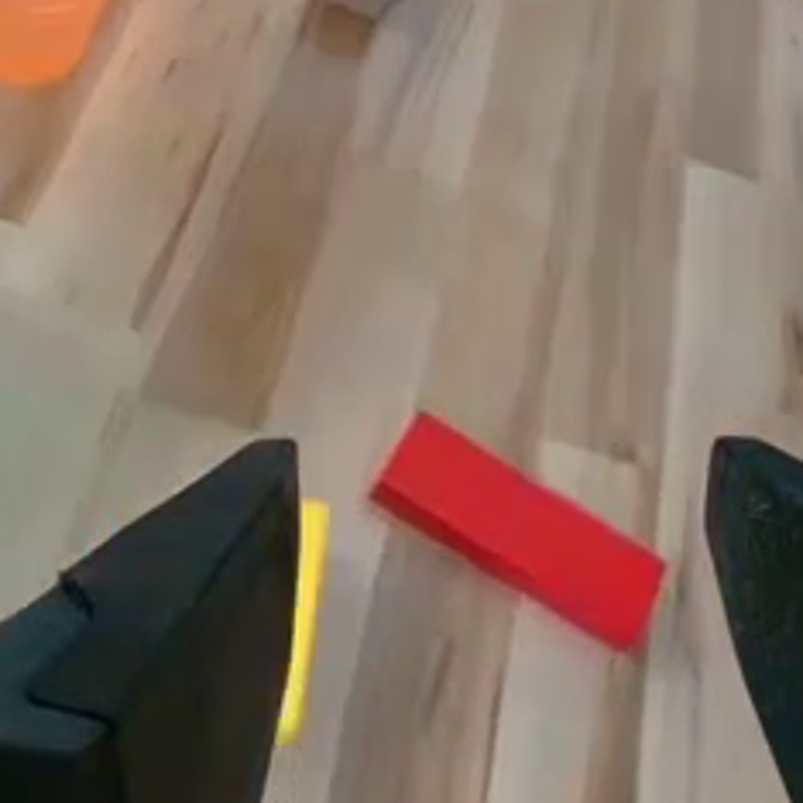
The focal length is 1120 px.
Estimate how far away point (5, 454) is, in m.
0.312
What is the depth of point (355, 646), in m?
0.313
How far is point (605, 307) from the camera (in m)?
0.402
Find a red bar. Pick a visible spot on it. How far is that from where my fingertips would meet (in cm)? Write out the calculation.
Where the fingertips would meet: pixel (523, 496), depth ≈ 11.0 cm
Red bar: pixel (513, 530), depth ≈ 33.1 cm
Ahead = object depth − fingertip depth = 33.1 − 11.0 = 22.1 cm
Right of the fingertips ≈ 1.8 cm
Down from the fingertips ≈ 4.9 cm
Total distance = √(ahead² + right² + down²) = √(22.1² + 1.8² + 4.9²) = 22.7 cm
